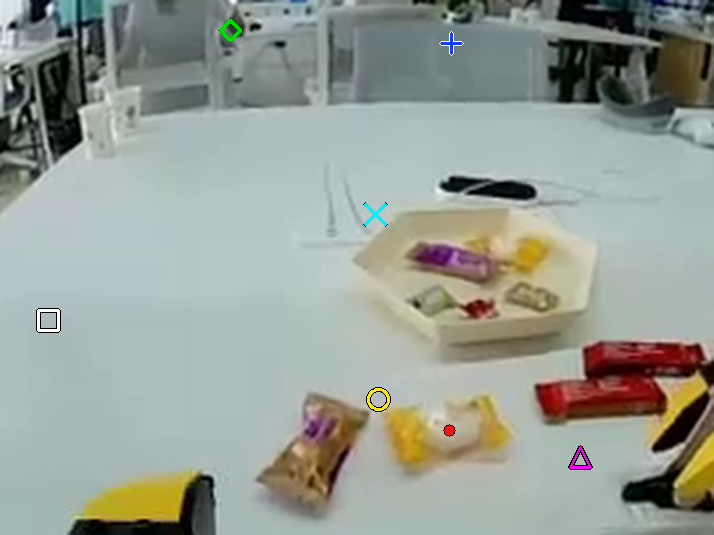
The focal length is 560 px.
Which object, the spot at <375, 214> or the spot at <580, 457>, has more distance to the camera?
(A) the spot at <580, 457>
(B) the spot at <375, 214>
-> (B) the spot at <375, 214>
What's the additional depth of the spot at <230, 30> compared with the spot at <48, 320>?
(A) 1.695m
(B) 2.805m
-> (A) 1.695m
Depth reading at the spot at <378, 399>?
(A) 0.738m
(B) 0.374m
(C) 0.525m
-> (B) 0.374m
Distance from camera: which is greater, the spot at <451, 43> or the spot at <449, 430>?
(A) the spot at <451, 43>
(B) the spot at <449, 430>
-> (A) the spot at <451, 43>
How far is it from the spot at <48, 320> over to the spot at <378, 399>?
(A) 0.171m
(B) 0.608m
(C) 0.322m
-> (C) 0.322m
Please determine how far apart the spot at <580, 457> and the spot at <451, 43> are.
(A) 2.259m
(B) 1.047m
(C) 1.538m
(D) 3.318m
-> (B) 1.047m
